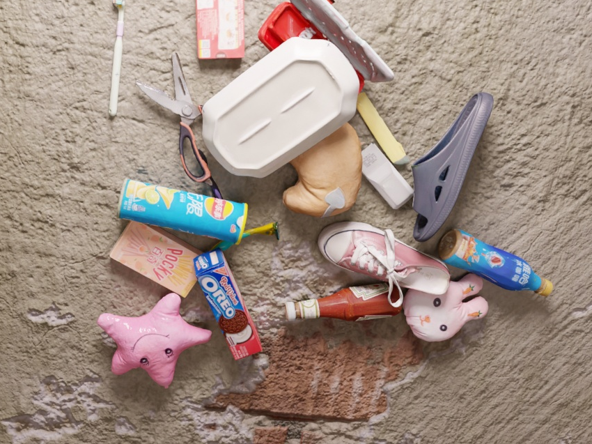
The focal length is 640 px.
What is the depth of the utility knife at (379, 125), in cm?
108.2
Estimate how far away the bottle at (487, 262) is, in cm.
114.9
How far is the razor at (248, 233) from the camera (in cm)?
111.9
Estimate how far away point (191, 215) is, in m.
1.04
